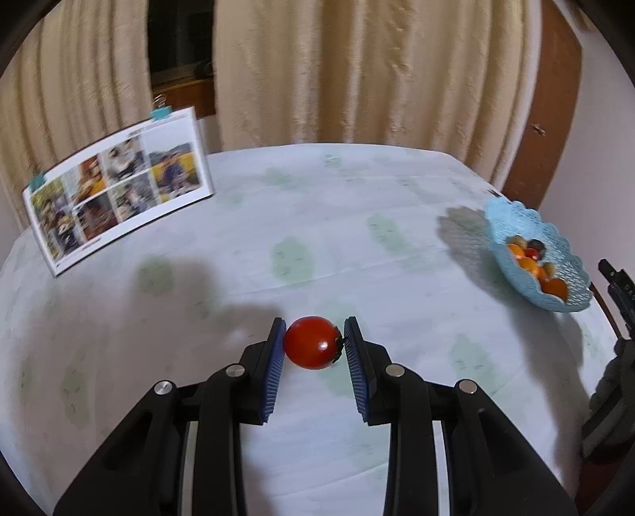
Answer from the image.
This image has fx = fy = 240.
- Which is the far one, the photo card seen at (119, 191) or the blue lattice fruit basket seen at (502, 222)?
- the blue lattice fruit basket
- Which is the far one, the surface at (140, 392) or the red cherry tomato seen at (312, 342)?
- the surface at (140, 392)
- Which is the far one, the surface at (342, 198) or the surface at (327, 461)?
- the surface at (342, 198)
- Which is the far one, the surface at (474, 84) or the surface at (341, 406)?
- the surface at (474, 84)
